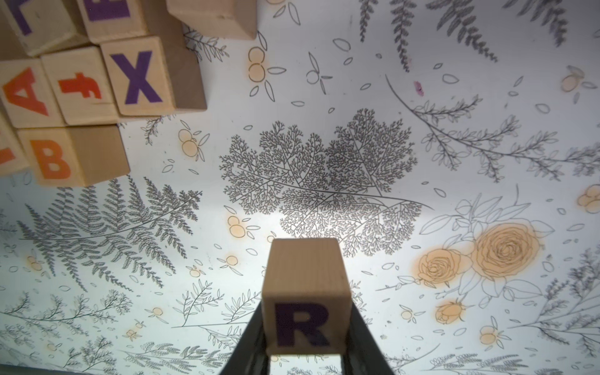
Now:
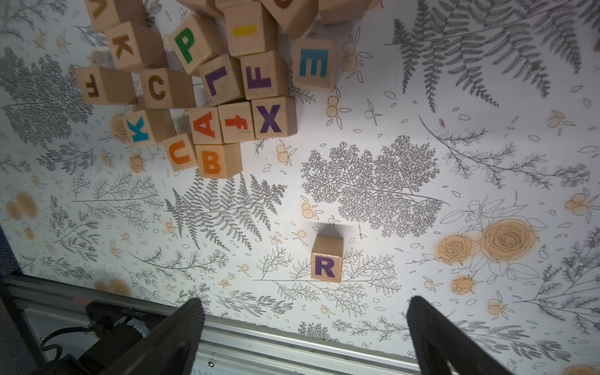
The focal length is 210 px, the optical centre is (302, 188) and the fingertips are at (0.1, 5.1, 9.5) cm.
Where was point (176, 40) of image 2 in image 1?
out of view
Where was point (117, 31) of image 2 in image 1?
out of view
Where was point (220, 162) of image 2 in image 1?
[67, 160]
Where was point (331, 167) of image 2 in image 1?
[264, 162]
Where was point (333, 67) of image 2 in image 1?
out of view
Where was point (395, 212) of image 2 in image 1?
[359, 222]
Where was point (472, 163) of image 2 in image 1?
[461, 147]
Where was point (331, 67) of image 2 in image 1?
out of view
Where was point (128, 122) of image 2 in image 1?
out of view
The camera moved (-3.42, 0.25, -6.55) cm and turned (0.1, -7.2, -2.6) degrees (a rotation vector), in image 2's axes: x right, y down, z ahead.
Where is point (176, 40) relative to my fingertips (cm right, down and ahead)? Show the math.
Same point in image 1: out of view, so can't triangulate
Estimated depth ≈ 16.8 cm
Right of the camera ≈ -10.2 cm
Down from the camera ≈ -11.1 cm
Offset = (right, down, depth) − fingertips = (-10.2, -11.1, 16.8) − (0.1, 5.1, 9.5) = (-10.3, -16.2, 7.3) cm
Between the fingers? no
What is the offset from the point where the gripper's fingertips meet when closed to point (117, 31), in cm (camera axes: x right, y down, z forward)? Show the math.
Same point in image 1: out of view, so can't triangulate
Estimated depth ≈ 17.6 cm
Right of the camera ≈ -15.6 cm
Down from the camera ≈ -12.3 cm
Offset = (right, down, depth) − fingertips = (-15.6, -12.3, 17.6) − (0.1, 5.1, 9.5) = (-15.7, -17.4, 8.1) cm
Between the fingers? no
